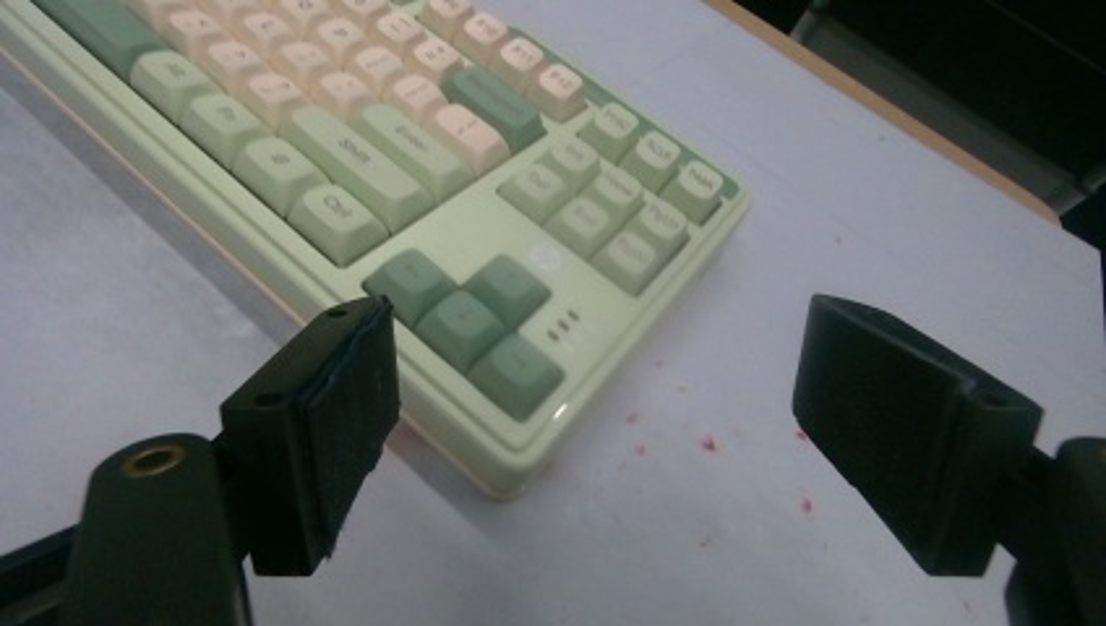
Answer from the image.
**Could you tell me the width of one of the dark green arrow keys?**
1.7 centimetres

